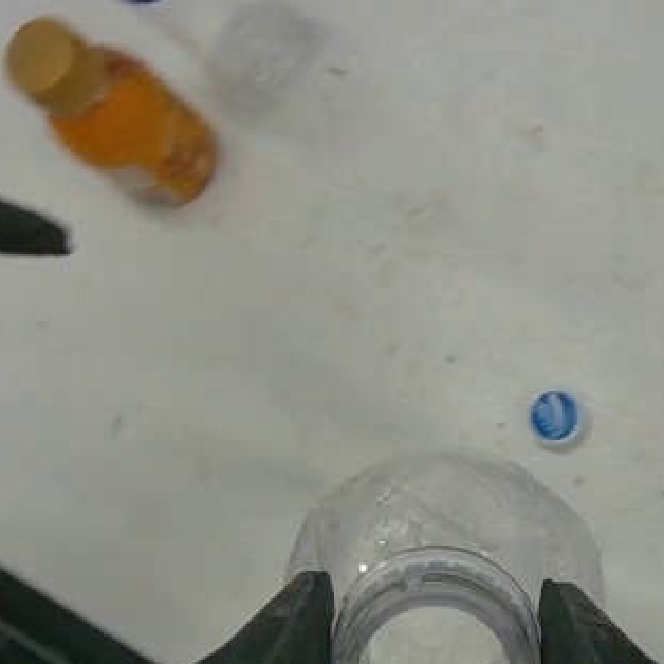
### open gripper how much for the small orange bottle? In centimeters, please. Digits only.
5.9

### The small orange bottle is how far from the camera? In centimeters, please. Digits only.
47.1

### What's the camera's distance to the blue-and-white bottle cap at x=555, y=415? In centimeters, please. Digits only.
46.1

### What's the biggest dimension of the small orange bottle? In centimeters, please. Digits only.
12.3

